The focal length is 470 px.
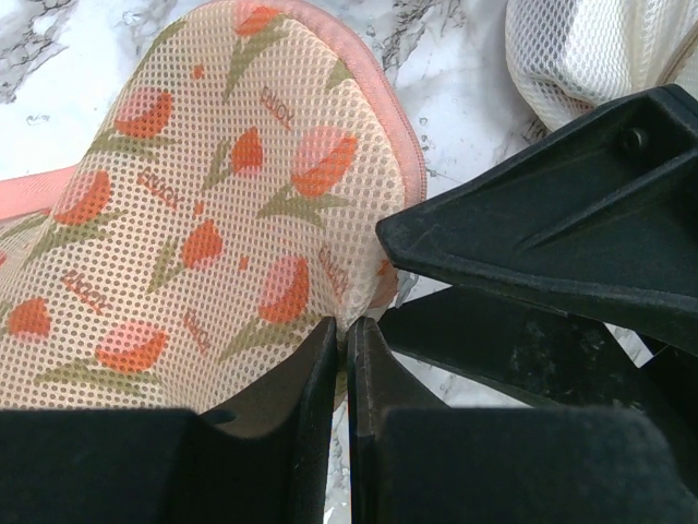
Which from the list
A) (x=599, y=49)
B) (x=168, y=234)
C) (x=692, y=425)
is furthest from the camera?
(x=599, y=49)

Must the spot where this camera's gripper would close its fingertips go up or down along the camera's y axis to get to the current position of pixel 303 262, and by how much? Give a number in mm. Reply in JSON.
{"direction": "up", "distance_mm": 20}

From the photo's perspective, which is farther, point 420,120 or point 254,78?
point 420,120

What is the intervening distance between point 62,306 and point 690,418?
23.2 centimetres

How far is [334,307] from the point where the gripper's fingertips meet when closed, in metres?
0.008

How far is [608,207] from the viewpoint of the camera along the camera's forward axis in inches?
4.50

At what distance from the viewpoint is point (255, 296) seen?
178 millimetres

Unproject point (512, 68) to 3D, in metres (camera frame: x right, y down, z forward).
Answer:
(0.102, -0.121, 0.291)

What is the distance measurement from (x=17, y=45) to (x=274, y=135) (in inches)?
8.83

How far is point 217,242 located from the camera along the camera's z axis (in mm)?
189

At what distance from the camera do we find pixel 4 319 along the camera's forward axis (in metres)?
0.20

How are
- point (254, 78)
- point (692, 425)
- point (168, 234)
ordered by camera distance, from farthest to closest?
point (168, 234) → point (254, 78) → point (692, 425)

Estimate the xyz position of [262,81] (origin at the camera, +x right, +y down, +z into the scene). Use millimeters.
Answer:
(-31, -65, 173)

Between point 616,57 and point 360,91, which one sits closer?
point 360,91

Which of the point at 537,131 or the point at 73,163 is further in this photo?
the point at 537,131

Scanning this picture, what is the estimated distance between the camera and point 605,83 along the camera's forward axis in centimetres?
27.3

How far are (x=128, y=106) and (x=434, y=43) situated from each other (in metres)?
0.22

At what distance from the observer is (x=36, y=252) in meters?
0.21

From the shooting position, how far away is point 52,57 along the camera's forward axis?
291mm

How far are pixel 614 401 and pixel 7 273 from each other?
0.26m

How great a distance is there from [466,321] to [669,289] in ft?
0.23

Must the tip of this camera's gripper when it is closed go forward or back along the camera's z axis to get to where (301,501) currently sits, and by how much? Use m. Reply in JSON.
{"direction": "back", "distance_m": 0.092}

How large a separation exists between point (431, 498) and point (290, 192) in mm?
144

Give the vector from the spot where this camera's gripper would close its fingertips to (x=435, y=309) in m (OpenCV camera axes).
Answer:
(0.033, -0.003, 0.021)

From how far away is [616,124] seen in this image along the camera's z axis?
12.4 cm

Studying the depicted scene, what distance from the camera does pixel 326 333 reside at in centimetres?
12.4

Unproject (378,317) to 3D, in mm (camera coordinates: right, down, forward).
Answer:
(9, 17, 145)
